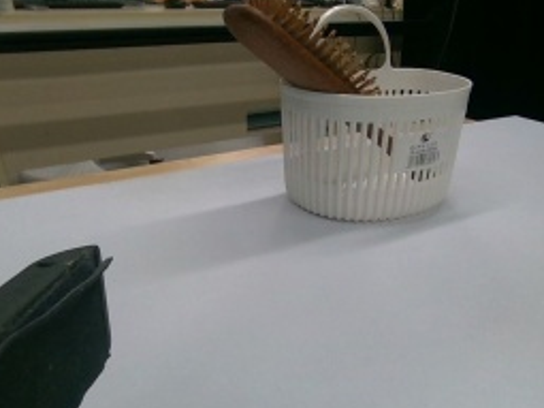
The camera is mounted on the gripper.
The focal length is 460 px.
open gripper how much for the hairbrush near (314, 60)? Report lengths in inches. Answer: 1.6 in
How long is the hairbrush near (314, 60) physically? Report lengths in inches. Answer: 3.8 in
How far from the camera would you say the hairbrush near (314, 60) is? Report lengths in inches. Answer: 12.3 in
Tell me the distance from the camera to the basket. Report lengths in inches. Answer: 13.3 in
